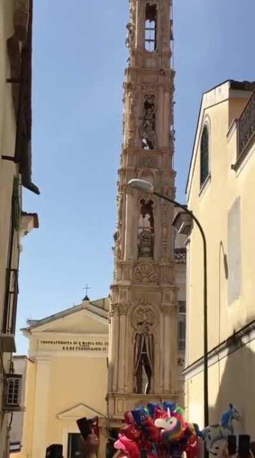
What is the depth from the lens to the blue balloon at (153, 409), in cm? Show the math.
Edges: (153, 403), (153, 418)
Real span parallel to the image plane ≈ 30.5 cm
Span in pixels = 418 - 403 = 15 px
Focal length ≈ 770 px
Depth = focal length · real span / span in pixels = 770 · 30.5 / 15 = 1565.7 cm
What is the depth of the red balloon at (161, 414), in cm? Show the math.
Edges: (155, 414), (168, 414)
Real span parallel to the image plane ≈ 24.9 cm
Span in pixels = 168 - 155 = 13 px
Depth = focal length · real span / span in pixels = 770 · 24.9 / 13 = 1474.8 cm
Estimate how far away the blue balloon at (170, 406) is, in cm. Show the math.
Edges: (163, 406), (177, 406)
Real span parallel to the image plane ≈ 26.9 cm
Span in pixels = 177 - 163 = 14 px
Depth = focal length · real span / span in pixels = 770 · 26.9 / 14 = 1479.5 cm
